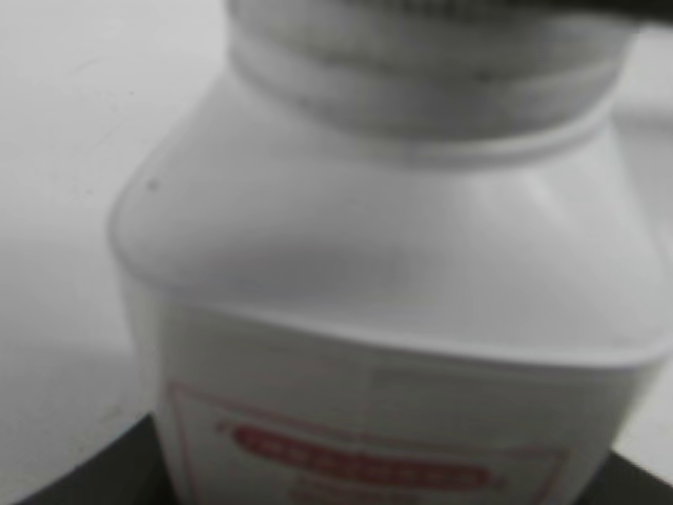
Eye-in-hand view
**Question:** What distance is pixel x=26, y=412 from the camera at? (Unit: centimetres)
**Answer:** 12.8 centimetres.

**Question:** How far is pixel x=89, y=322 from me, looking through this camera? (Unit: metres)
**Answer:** 0.151 metres, roughly.

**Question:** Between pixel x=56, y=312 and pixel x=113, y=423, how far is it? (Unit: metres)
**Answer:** Roughly 0.044 metres in a straight line.

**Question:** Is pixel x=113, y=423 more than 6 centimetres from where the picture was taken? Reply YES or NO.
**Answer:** YES

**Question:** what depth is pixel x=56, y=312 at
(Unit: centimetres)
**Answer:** That's 15.3 centimetres.

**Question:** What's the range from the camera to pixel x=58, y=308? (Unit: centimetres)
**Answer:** Its depth is about 15.4 centimetres.

